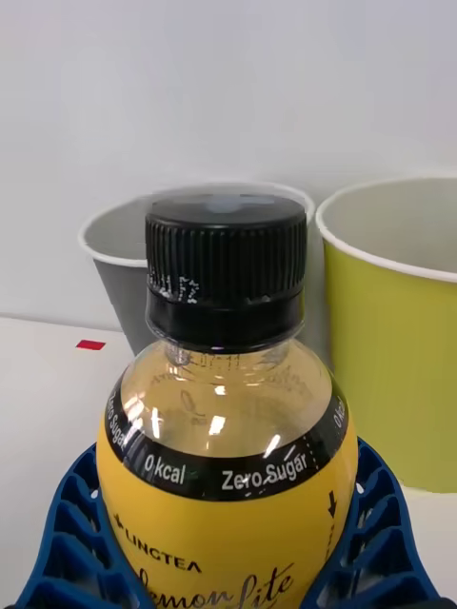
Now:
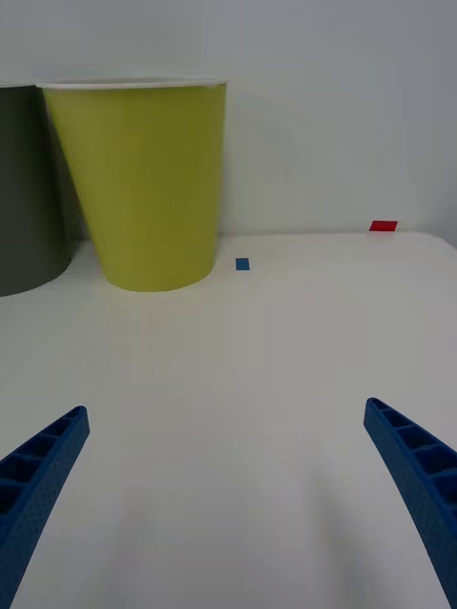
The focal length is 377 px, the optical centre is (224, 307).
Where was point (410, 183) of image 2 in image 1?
out of view
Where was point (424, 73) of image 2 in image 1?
out of view
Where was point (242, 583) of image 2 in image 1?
out of view
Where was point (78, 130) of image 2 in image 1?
[376, 311]
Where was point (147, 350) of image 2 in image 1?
out of view
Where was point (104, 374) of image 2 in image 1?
out of view
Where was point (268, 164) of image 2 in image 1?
out of view
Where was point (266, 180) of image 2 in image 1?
out of view
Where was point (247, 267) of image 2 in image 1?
out of view
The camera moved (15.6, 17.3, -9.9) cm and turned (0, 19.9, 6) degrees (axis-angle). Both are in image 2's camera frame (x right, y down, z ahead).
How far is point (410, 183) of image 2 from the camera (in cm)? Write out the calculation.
Match in image 1: out of view, so can't triangulate
Depth by eye ≈ 60.5 cm
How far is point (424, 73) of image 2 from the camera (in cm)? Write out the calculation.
Match in image 1: out of view, so can't triangulate
Depth by eye ≈ 51.2 cm
